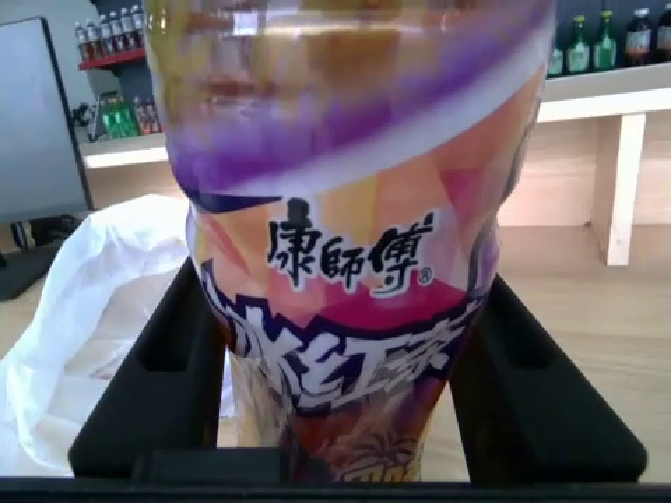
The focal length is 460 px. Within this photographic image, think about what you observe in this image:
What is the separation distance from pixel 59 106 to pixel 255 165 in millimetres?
736

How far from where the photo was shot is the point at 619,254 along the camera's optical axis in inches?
19.39

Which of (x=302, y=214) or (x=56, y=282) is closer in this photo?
(x=302, y=214)

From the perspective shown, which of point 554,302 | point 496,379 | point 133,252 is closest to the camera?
point 496,379

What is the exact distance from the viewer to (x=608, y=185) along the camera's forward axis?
1.611ft

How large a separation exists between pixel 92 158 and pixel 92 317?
0.28 metres

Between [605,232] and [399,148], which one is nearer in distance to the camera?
[399,148]

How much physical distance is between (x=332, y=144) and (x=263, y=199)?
0.01 meters

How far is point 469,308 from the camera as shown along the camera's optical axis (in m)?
0.09

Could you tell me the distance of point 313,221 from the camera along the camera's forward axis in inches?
2.61

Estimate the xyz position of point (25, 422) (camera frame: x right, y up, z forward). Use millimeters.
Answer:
(-261, -144, 366)

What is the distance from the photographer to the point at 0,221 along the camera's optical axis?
0.69 meters

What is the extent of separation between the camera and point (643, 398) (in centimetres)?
34.5

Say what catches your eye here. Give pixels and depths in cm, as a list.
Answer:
- tea bottle (357, 239): 6.8 cm

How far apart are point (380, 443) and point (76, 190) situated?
720mm

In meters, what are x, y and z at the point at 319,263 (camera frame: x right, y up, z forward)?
(-0.003, -0.002, 0.070)

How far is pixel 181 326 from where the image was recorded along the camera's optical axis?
9.1cm

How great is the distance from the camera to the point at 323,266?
70 mm
